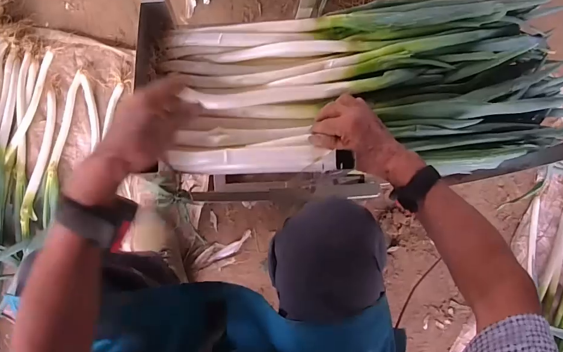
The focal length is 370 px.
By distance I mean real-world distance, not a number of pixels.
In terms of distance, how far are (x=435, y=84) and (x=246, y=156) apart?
0.333 metres

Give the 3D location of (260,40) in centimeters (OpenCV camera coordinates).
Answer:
(-3.2, -22.5, 59.0)

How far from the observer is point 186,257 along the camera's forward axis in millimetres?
803

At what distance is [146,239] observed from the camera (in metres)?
0.750

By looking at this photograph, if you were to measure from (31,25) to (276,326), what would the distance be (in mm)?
993

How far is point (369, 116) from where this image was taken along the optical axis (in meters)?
0.486

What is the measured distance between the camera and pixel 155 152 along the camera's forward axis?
1.118ft

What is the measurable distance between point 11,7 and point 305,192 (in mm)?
996

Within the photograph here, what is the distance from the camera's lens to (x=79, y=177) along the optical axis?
0.978 feet

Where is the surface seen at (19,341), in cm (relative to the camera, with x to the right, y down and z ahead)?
(-21.7, 16.1, 24.4)

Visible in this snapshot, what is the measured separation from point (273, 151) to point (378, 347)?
0.306 meters

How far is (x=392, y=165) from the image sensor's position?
45.1 centimetres

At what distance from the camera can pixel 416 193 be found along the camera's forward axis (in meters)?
0.438

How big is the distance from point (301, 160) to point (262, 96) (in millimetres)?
122

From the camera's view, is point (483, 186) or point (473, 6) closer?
point (473, 6)

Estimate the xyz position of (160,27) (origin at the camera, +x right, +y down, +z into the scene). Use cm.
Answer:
(-20.3, -25.1, 56.8)

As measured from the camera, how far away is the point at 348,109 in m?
0.502

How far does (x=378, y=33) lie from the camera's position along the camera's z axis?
0.570 m

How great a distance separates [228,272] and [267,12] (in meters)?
0.659
